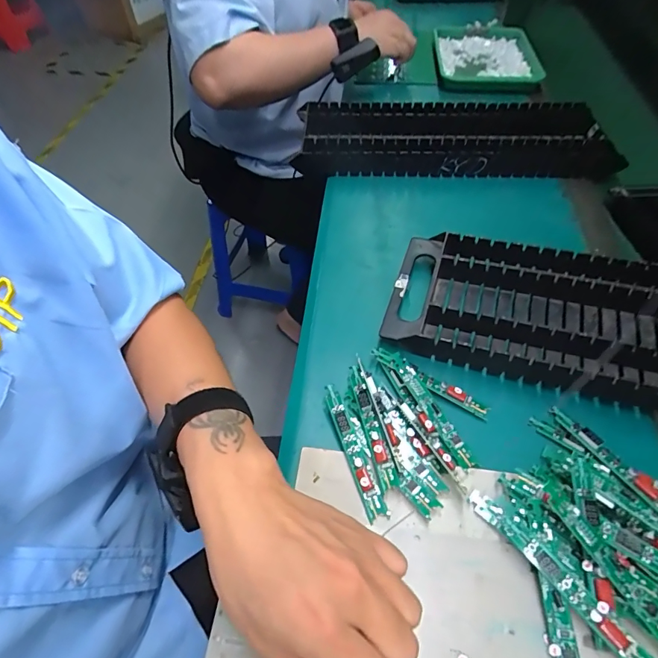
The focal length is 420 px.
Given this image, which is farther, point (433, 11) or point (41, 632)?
point (433, 11)

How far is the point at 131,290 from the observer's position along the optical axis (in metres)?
0.34

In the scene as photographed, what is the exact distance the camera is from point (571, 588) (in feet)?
0.86

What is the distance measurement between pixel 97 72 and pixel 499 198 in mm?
2494

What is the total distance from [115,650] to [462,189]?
1.899 ft

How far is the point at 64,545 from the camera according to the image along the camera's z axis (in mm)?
291

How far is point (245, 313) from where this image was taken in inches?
51.34

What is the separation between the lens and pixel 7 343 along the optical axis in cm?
23.3

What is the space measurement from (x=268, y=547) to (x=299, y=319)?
1003 mm

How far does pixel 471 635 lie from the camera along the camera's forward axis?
26.1 centimetres

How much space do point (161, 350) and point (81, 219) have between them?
112 mm

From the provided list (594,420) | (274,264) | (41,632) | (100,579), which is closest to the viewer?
(41,632)

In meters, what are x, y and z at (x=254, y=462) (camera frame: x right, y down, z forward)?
(-0.047, 0.084, 0.263)

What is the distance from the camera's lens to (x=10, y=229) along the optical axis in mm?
232

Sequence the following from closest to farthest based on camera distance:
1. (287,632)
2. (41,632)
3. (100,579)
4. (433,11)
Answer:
1. (287,632)
2. (41,632)
3. (100,579)
4. (433,11)

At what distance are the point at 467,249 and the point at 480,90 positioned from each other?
395 millimetres

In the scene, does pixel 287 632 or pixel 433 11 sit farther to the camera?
pixel 433 11

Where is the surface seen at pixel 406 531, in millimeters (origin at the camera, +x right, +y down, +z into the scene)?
(55, 143, 297)

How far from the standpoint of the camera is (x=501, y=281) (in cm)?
41.3

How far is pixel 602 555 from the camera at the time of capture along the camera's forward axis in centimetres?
26.2

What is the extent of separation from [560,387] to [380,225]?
257mm

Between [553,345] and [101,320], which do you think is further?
[553,345]

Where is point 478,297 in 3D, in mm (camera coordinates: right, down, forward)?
(152, -32, 425)
